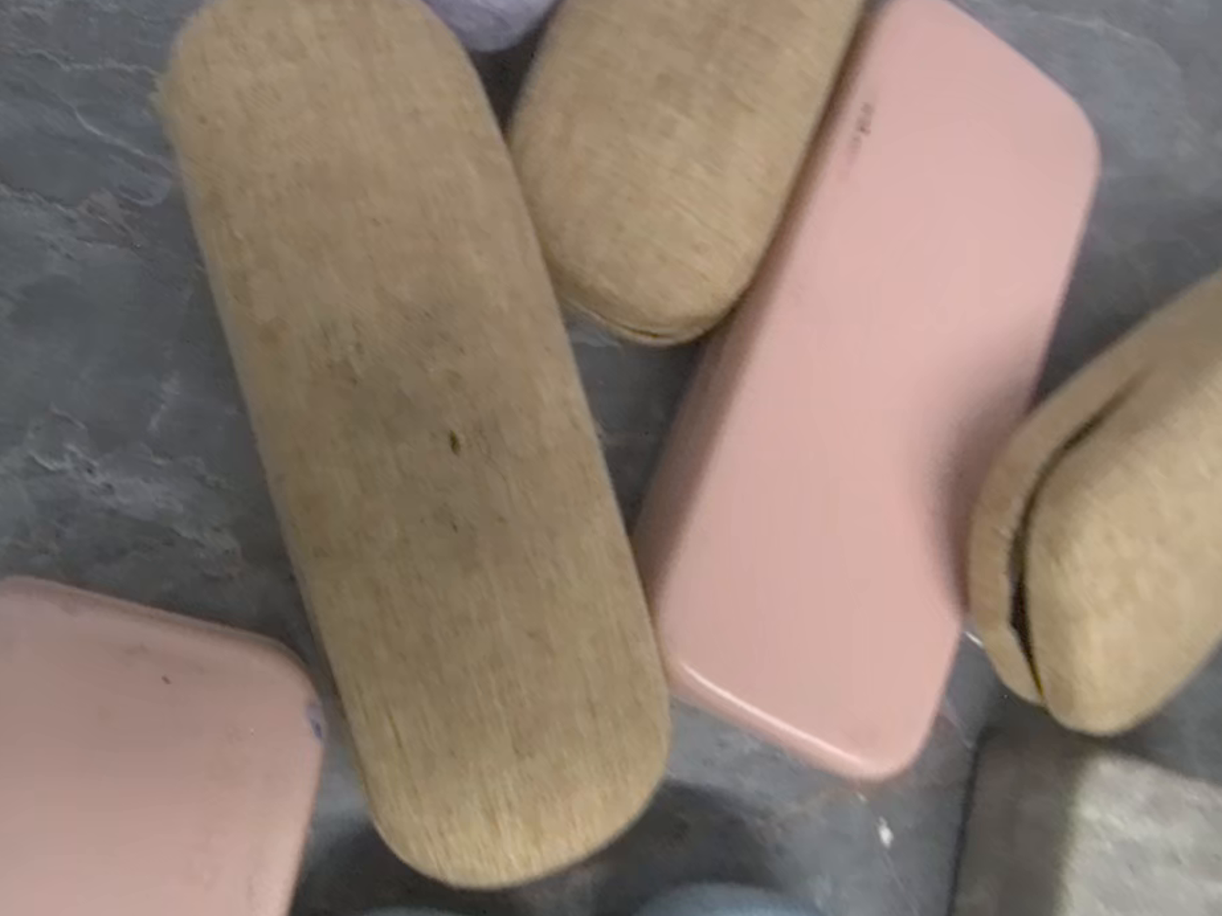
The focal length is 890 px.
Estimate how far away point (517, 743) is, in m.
0.16
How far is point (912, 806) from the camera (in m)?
0.22
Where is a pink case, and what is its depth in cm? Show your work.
Location: (865, 387)
Opposite edges: (748, 729), (987, 32)
Span in pixels = √((987 - 748)² + (729 - 32)²) = 737 px
Physical span ≈ 16.1 cm
Distance from the camera = focal length · physical span / span in pixels = 890 · 16.1 / 737 = 19.4 cm
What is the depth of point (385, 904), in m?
0.18
